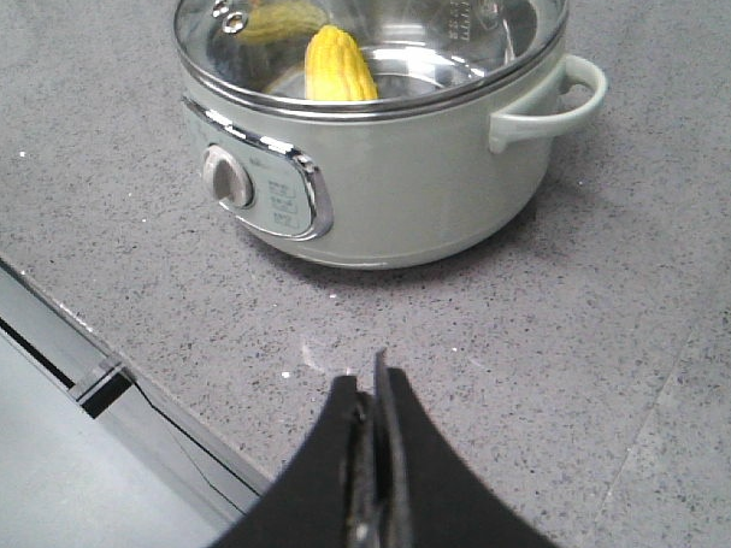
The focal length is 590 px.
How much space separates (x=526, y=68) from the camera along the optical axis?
30.3cm

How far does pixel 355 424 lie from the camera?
0.303ft

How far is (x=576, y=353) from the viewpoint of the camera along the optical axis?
0.350 m

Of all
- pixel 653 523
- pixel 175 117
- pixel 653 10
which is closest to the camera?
pixel 653 523

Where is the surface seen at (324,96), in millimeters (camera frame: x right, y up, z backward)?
(-27, 115, -382)

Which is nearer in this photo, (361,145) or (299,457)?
(299,457)

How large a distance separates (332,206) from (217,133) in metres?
0.076

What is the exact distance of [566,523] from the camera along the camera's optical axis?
0.959ft

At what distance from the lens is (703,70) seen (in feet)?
1.705

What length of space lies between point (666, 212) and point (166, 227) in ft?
1.180

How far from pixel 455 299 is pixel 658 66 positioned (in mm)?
320

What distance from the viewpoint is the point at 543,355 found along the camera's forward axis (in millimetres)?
351

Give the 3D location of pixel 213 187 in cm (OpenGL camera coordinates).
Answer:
(-8.8, 5.0, -34.3)

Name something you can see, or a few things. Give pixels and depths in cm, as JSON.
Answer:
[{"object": "corn", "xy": [336, 65], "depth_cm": 39.9}]

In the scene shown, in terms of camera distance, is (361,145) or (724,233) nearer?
(361,145)

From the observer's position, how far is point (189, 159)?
49.5 cm

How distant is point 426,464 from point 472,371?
10.78 inches

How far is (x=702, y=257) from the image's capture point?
388 mm
